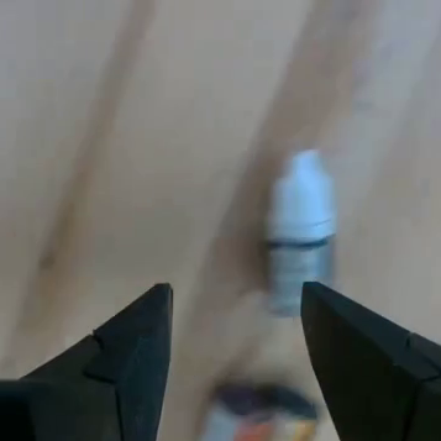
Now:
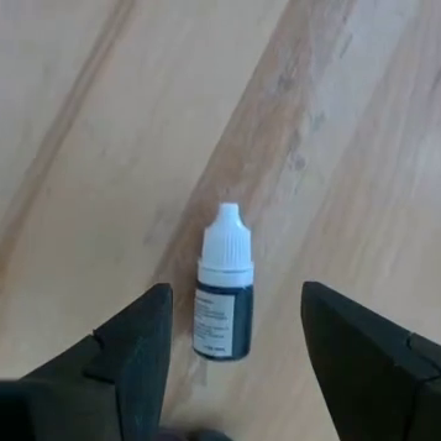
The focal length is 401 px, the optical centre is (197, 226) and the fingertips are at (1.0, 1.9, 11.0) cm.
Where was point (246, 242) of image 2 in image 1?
[316, 193]
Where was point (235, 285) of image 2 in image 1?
[311, 239]
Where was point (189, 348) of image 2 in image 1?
[263, 306]
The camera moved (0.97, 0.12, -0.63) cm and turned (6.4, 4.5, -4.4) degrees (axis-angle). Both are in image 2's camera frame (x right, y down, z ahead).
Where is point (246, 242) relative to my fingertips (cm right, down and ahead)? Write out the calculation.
Match in image 1: (316, 193)
Lens distortion: small
Corrected for the turn = (316, 193) rotated by (-6.4, -4.5, 4.4) degrees = (283, 246)
Shift in x = 283 − 246 = 37 px
Pixels from centre = 283 − 197 = 86 px
Depth = (focal length × move right − pixels from centre × move ahead) ÷ shift = (401 × 0.97 − 86 × (-0.63)) ÷ 37 = (388.97 − (-54.18)) ÷ 37 = 443.15 ÷ 37 = 12.0 cm
Right of the camera = (x − centre x) × depth ÷ focal length = (246 − 197) × 12.0 ÷ 401 = 1.5 cm
Down from the camera = (y − centre y) × depth ÷ focal length = (242 − 226) × 12.0 ÷ 401 = 0.5 cm
Offset = (right, down, depth) − fingertips = (1.5, 0.5, 12.0) − (1.0, 1.9, 11.0) = (0.5, -1.4, 1.0) cm
Between the fingers? maybe
